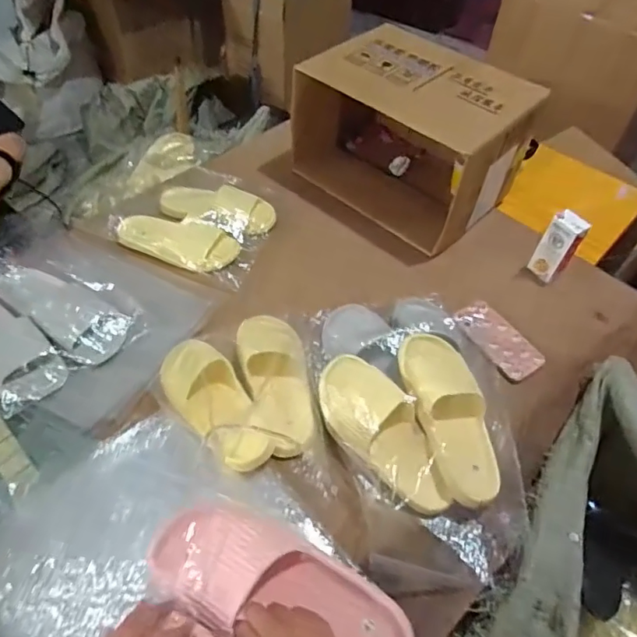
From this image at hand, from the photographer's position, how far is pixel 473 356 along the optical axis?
78.1 centimetres

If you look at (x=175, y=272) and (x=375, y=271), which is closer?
(x=175, y=272)

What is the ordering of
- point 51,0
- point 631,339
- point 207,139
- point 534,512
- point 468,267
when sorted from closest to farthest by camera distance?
point 534,512 < point 631,339 < point 468,267 < point 207,139 < point 51,0

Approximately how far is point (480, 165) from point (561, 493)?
51.6 cm

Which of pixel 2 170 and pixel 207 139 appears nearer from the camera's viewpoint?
pixel 2 170

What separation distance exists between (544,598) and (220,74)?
2092mm

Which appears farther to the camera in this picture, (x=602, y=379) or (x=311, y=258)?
(x=311, y=258)

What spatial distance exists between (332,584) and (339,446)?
0.801 ft

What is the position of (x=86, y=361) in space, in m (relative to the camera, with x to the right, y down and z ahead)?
(-0.364, 0.068, 0.792)

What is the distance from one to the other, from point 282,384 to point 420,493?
25.2 centimetres

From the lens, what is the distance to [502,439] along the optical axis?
695 mm

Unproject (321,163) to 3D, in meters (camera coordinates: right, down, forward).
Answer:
(0.006, -0.342, 1.113)

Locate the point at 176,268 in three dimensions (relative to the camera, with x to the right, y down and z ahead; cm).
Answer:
(-26.2, -9.3, 93.3)

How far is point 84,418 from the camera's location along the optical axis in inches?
29.05

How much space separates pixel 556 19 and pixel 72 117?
75.75 inches

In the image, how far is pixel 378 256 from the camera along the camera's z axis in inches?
45.69

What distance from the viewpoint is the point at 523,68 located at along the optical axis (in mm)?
1750

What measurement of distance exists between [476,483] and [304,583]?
0.308m

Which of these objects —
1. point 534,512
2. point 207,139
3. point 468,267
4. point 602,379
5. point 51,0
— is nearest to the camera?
point 534,512

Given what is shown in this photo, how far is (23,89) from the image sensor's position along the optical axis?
186.3 cm

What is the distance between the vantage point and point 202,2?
194.5 cm

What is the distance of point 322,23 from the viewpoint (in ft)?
6.214

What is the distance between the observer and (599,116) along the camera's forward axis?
1724 millimetres
